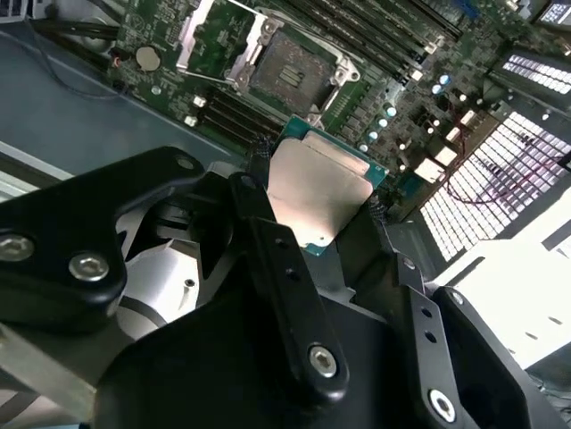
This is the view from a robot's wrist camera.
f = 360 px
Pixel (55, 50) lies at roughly 31 centimetres from the camera.
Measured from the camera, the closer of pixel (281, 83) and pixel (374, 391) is pixel (374, 391).
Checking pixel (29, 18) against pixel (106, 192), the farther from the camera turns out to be pixel (29, 18).
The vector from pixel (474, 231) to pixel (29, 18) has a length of 39 centimetres.
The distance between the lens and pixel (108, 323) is 6 centimetres.
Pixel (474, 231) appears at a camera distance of 26 centimetres.
